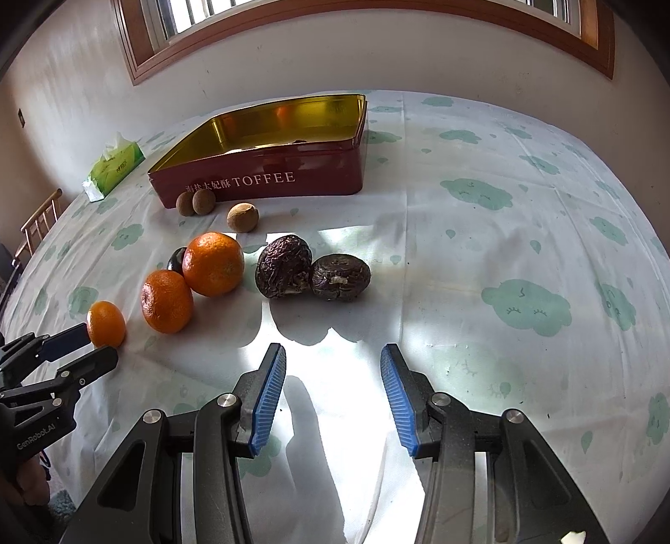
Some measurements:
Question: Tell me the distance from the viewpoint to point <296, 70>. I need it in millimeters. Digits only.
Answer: 536

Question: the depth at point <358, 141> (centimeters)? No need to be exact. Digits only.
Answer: 19

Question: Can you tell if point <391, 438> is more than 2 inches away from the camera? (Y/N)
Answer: Y

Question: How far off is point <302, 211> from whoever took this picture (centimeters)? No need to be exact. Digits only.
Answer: 21

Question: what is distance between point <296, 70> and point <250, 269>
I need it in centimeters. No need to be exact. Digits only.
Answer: 65

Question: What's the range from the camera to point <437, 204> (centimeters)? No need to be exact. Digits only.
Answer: 20

